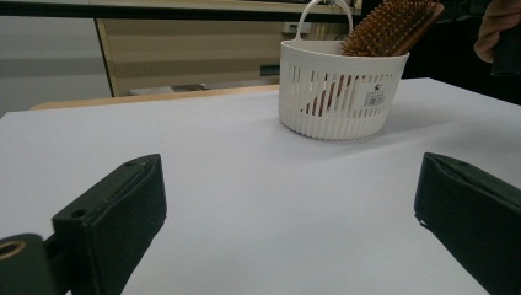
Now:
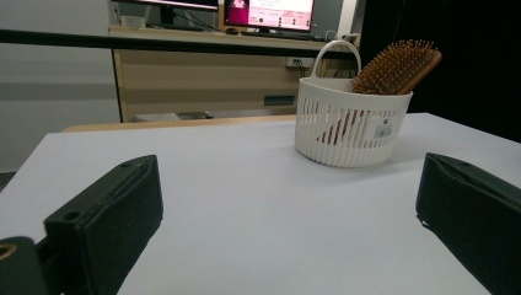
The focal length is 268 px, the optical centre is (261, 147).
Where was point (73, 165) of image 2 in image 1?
[31, 147]
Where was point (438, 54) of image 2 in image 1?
[440, 7]
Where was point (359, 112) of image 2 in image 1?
[346, 78]
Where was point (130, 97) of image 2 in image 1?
[120, 71]
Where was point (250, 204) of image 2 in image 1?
[222, 185]
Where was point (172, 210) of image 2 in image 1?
hidden
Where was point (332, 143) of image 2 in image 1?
[318, 114]
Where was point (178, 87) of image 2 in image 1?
[169, 59]
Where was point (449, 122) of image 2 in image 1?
[451, 87]
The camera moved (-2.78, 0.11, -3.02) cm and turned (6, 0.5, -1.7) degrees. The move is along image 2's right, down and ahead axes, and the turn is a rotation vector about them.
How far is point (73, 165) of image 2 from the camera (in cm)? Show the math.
In image 1: (31, 147)
Lens distortion: small
With the camera's turn undone = (31, 147) rotated by (-6, -0.5, 1.7) degrees = (26, 168)
Shift in x = 26 - 73 = -47 px
Pixels from centre = 26 - 261 = -235 px
Depth = (focal length * move right - pixels from centre * move ahead) / shift = (268 * (-2.78) - (-235) * (-3.02)) / (-47) = (-745.04 - 709.7) / (-47) = -1454.74 / (-47) = 31.0 cm
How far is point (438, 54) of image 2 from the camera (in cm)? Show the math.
In image 1: (440, 7)
Lens distortion: small
With the camera's turn undone = (440, 7) rotated by (-6, -0.5, 1.7) degrees = (432, 47)
Shift in y = 47 - 54 = -7 px, too small to triangulate
Estimated depth: about 37.5 cm
